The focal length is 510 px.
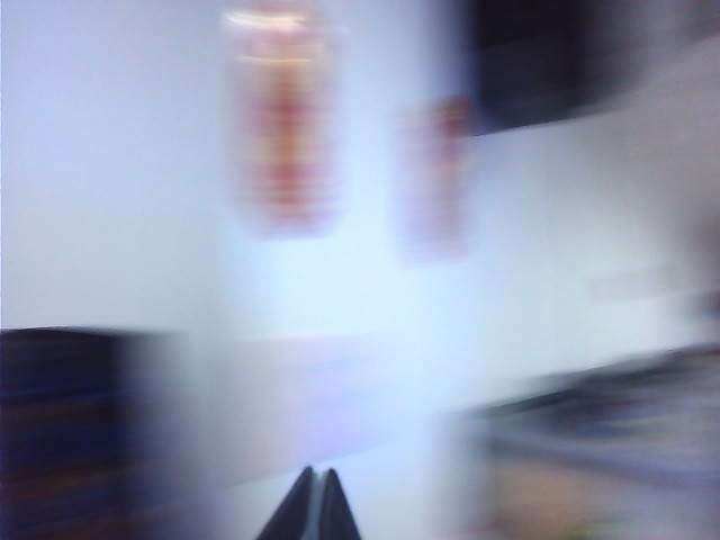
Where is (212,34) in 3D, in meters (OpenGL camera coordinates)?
(-0.267, 0.402, -0.871)

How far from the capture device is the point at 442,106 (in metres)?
1.141

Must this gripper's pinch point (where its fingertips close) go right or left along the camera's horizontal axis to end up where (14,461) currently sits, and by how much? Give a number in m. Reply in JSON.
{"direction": "left", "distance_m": 0.407}

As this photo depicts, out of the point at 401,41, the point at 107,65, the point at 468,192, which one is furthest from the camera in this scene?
the point at 468,192

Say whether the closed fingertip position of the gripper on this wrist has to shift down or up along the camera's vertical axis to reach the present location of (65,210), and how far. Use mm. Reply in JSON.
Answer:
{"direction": "up", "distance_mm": 122}

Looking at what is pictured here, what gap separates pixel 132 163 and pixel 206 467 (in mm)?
514

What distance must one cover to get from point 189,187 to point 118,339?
27.3 centimetres

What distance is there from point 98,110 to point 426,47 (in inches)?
26.75

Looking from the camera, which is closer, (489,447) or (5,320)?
(5,320)

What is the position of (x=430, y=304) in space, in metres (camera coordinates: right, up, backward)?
(0.126, -0.069, -1.058)

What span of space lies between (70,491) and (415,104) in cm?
89.1

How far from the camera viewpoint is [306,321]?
2.646ft

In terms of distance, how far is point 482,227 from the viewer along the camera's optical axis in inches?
48.38

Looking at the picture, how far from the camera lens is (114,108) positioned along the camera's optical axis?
2.509 ft

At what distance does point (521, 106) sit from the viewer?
1347mm

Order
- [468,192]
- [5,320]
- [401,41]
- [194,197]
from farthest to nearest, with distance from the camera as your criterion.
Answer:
1. [468,192]
2. [401,41]
3. [194,197]
4. [5,320]

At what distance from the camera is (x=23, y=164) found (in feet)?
2.229

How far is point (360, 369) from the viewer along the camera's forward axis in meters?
0.891

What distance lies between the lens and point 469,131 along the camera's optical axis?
1.207 metres

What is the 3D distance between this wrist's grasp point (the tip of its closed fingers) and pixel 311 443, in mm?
748

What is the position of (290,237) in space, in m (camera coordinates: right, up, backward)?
(-0.126, 0.053, -0.813)

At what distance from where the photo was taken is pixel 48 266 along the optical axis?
703mm

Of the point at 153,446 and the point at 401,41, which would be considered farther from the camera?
the point at 401,41

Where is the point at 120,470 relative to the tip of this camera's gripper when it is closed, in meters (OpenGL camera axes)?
(-0.323, -0.229, -0.592)

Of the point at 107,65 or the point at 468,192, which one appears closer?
the point at 107,65

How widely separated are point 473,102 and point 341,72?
0.427 meters

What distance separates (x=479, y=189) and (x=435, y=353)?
1.386ft
